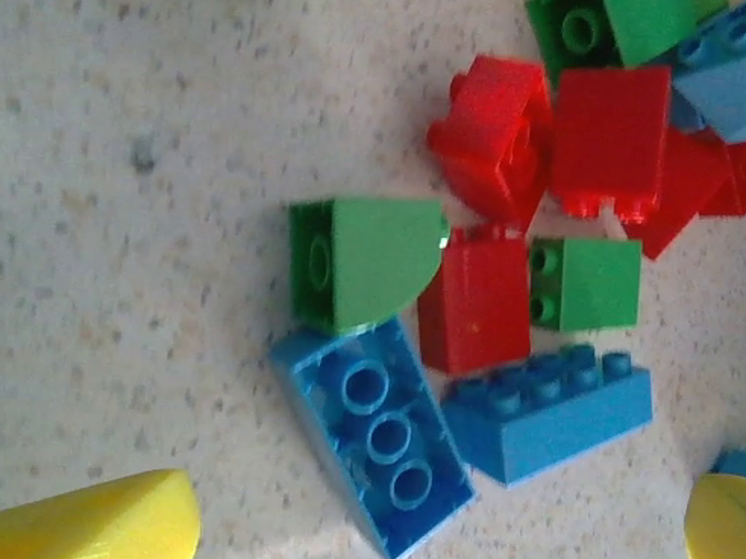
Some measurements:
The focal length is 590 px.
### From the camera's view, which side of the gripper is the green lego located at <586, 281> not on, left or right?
left

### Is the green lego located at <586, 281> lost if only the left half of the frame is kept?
yes

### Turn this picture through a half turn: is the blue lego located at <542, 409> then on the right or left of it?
left

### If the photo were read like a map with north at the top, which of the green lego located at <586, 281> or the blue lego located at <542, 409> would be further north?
the green lego

